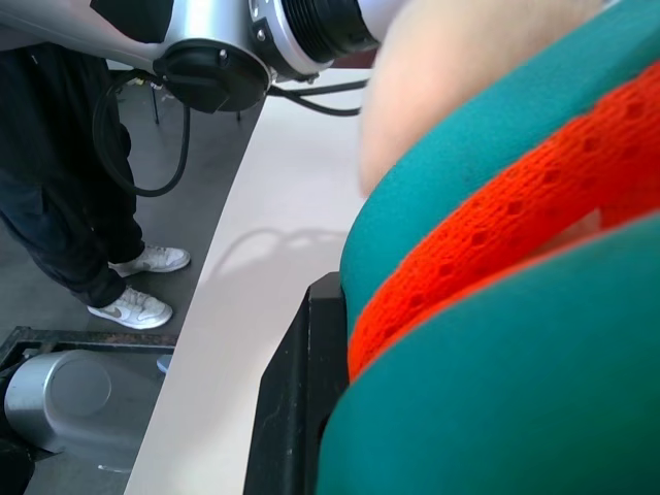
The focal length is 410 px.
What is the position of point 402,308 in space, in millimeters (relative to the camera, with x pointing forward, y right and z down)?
(61, 12, 9)

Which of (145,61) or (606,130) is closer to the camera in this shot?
(606,130)

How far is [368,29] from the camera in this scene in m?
0.20

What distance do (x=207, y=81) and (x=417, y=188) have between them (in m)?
0.21

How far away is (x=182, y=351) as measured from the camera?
309 millimetres

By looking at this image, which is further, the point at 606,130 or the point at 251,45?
the point at 251,45

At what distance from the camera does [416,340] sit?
0.06m

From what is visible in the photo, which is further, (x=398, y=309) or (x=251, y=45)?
(x=251, y=45)

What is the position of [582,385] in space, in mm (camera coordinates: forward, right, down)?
(51, 33, 18)

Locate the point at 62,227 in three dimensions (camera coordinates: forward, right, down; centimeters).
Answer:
(90.4, -59.0, -4.4)

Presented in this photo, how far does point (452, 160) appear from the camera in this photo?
0.06 metres

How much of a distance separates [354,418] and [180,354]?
0.28 meters

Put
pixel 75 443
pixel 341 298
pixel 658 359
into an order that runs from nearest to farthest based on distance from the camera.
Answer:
1. pixel 658 359
2. pixel 341 298
3. pixel 75 443

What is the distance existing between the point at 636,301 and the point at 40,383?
0.42 metres

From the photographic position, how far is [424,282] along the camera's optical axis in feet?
0.20

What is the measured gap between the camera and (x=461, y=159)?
60 millimetres

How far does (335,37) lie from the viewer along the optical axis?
215mm

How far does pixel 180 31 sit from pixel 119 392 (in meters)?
0.34

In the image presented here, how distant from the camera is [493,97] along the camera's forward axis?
6.1 centimetres

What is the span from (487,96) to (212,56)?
204mm

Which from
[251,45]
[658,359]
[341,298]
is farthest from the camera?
[251,45]

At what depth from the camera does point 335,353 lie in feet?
0.21
